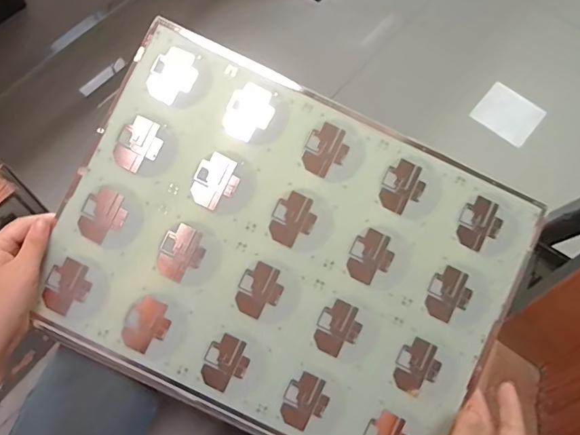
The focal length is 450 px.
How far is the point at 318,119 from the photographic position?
470mm

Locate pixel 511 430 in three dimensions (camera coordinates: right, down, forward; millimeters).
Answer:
(188, 187, 436)

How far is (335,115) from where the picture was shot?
0.483 meters

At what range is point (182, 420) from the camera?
0.848m

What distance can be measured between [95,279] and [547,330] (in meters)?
0.651

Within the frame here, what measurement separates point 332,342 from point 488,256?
18.2cm

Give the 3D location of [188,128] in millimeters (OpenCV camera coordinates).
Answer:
(-105, -91, 444)

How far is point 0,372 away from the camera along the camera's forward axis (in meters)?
0.363

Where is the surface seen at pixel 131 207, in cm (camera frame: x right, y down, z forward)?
(-16.1, -1.0, 43.0)

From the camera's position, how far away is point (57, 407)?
46.7 cm

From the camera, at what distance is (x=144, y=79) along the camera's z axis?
43.7 centimetres

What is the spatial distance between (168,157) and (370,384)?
0.303 metres

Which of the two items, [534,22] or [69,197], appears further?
[534,22]

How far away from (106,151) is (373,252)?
0.952ft

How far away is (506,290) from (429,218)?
0.105 m

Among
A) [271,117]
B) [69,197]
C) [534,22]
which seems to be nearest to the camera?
[69,197]

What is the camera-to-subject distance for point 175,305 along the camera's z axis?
437 millimetres

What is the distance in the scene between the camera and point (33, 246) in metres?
0.387

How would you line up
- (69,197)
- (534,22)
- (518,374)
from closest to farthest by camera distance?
1. (69,197)
2. (518,374)
3. (534,22)

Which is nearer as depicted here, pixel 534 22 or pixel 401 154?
pixel 401 154

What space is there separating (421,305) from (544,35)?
1.615 metres

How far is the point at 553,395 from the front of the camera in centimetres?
68.7

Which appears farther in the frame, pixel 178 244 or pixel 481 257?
pixel 481 257
